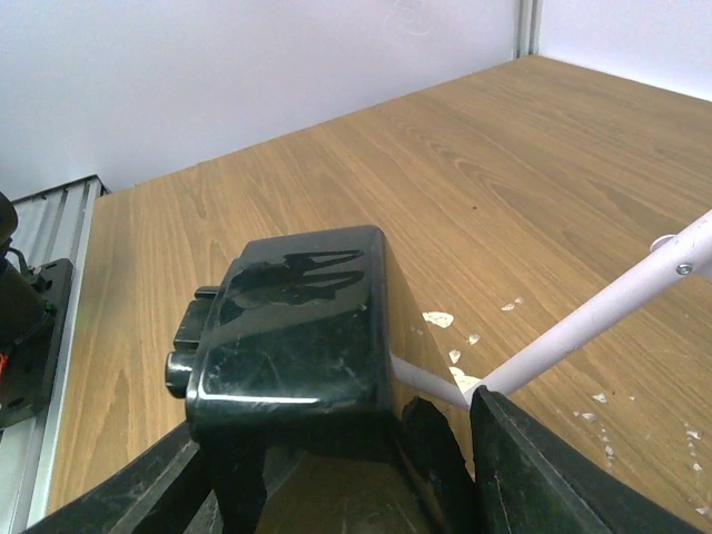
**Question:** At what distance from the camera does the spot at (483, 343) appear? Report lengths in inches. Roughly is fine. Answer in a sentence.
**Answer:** In camera coordinates, the spot at (483, 343) has a depth of 12 inches.

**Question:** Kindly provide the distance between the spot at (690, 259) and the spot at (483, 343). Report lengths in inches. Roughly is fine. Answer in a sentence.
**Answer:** As the crow flies, the spot at (690, 259) to the spot at (483, 343) is 6 inches.

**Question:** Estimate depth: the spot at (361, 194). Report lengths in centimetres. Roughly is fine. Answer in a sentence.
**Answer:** In camera coordinates, the spot at (361, 194) has a depth of 46 centimetres.

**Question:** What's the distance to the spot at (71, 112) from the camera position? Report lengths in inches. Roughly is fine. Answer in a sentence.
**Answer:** The spot at (71, 112) appears at a camera distance of 22 inches.

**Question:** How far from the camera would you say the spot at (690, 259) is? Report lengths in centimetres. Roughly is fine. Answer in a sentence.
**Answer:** The z-distance from the camera to the spot at (690, 259) is 15 centimetres.

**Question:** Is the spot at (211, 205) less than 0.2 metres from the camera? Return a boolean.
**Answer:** False

